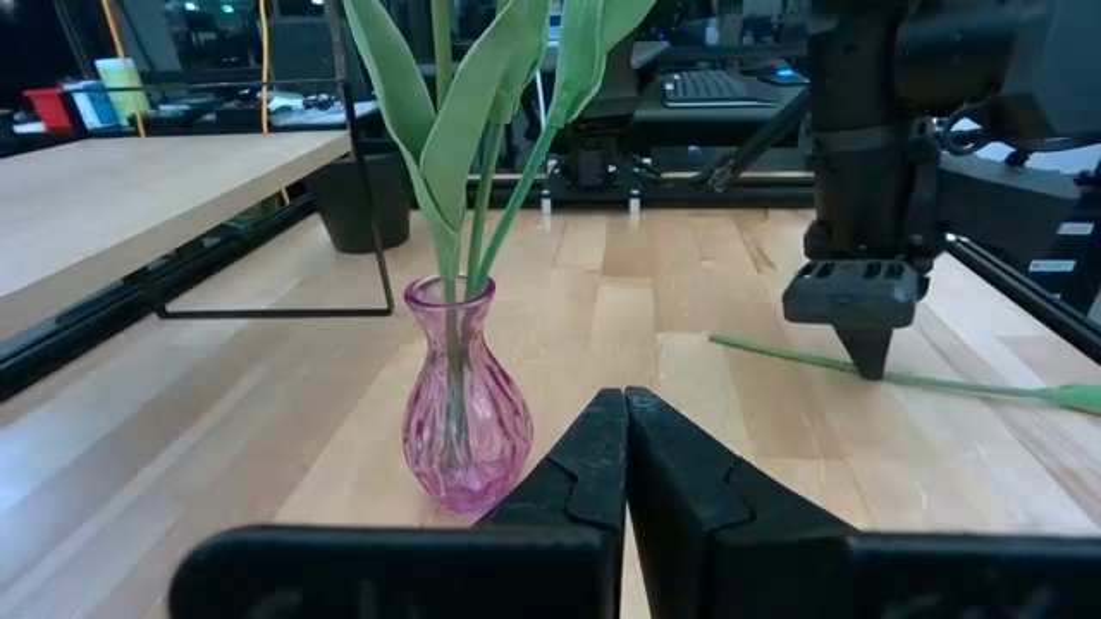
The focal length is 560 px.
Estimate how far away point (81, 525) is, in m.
0.271
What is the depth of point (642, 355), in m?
0.389
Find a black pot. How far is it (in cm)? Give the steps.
Position in the image: (334, 186)
Edges: (353, 160), (371, 249)
Apparent span = √((371 − 353)² + (249 − 160)²) = 91 px
Real span ≈ 9.4 cm
Distance from the camera = focal length × real span ÷ apparent span = 560 × 9.4 ÷ 91 = 57.8 cm
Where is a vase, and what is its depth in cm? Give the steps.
Position in the image: (468, 418)
Edges: (410, 394), (522, 396)
Apparent span = √((522 − 410)² + (396 − 394)²) = 112 px
Real span ≈ 4.9 cm
Distance from the camera = focal length × real span ÷ apparent span = 560 × 4.9 ÷ 112 = 24.5 cm
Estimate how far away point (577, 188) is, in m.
0.698
